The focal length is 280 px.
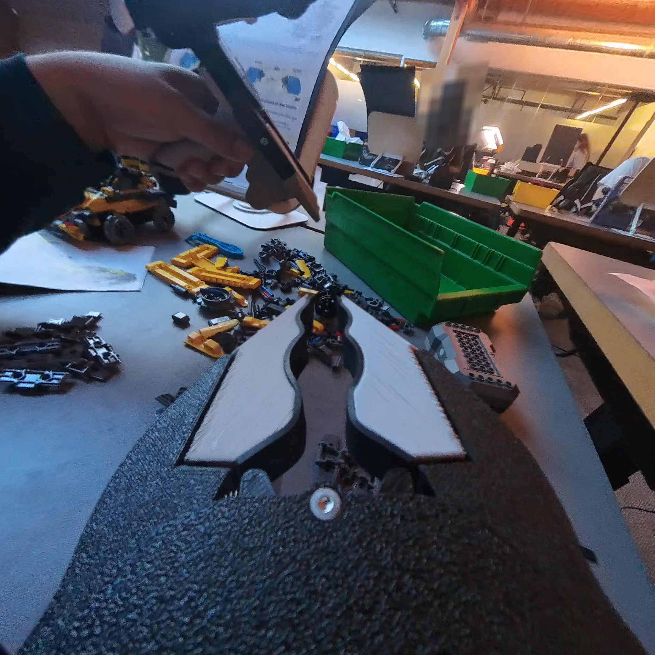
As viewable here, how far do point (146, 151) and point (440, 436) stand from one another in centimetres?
30.4

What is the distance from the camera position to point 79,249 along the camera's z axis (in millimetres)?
348

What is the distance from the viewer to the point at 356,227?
16.61 inches

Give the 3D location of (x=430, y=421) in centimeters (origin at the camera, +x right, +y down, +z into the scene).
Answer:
(2.7, 2.4, 7.2)

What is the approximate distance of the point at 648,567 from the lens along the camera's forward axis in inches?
31.85

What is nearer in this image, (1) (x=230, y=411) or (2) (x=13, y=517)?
(1) (x=230, y=411)

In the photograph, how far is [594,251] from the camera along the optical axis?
143.0cm

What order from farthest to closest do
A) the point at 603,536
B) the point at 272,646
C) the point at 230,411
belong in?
1. the point at 603,536
2. the point at 230,411
3. the point at 272,646

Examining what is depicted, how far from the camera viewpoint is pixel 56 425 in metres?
0.18

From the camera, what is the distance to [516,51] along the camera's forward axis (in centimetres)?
465.8

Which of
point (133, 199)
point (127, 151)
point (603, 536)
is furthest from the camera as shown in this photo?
point (133, 199)

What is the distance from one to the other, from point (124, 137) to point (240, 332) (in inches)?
7.22

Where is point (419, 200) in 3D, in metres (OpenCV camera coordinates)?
(0.551, -0.758, 1.645)

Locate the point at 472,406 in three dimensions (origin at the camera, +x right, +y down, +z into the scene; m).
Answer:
(0.040, 0.022, 0.076)

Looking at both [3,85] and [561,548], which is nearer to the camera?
[561,548]

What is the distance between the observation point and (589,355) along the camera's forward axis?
348 mm

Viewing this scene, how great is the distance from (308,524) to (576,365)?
7.061ft

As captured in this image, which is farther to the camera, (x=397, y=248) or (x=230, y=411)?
(x=397, y=248)

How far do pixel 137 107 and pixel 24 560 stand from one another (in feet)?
0.92

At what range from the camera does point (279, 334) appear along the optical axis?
10.6 centimetres

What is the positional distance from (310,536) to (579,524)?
24.6 cm

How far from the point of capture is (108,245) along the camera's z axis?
0.37 m

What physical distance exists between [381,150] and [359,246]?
5.358 feet
